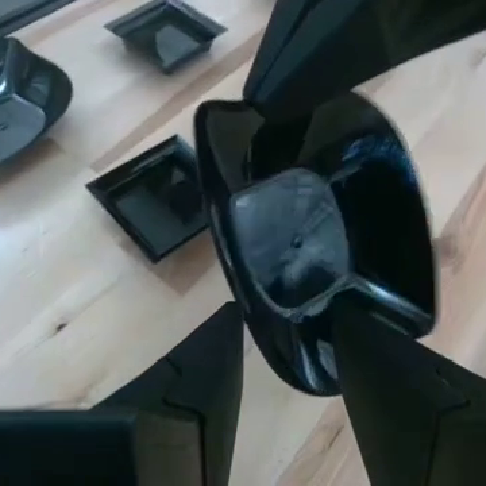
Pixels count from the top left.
The small square plate @ (168, 31) lies to the gripper's left.
